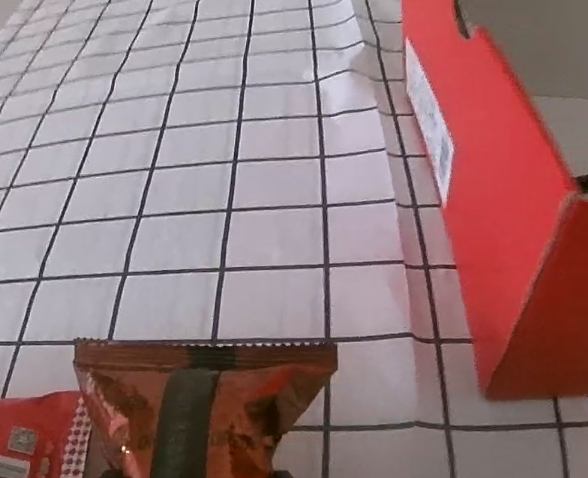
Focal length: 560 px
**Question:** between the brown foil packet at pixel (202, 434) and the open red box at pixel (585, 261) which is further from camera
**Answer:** The open red box.

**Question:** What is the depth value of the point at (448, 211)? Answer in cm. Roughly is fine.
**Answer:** 25cm.

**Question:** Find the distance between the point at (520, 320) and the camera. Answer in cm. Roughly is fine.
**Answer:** 16cm.

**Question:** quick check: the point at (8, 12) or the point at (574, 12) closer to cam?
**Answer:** The point at (574, 12).

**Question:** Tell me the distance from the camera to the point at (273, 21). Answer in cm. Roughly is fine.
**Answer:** 42cm.

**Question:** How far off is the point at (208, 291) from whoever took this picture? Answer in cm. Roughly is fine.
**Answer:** 24cm.

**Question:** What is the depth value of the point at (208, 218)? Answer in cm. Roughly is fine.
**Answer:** 28cm.

